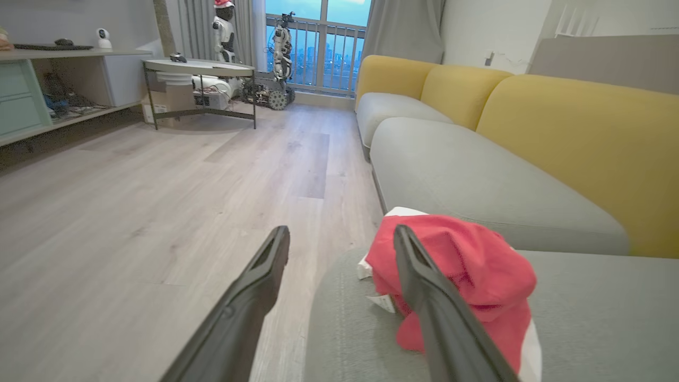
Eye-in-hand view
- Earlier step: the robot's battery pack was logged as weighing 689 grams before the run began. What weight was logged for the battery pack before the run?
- 689 grams
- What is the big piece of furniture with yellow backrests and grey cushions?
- Sofa
- which one closer to camera, point column 354, row 54 or point column 279, row 116?
- Point column 279, row 116
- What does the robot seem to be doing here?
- It seems to be picking up a crumpled red cloth with its gripper.
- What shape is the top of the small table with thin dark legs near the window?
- Rounded, like an oval
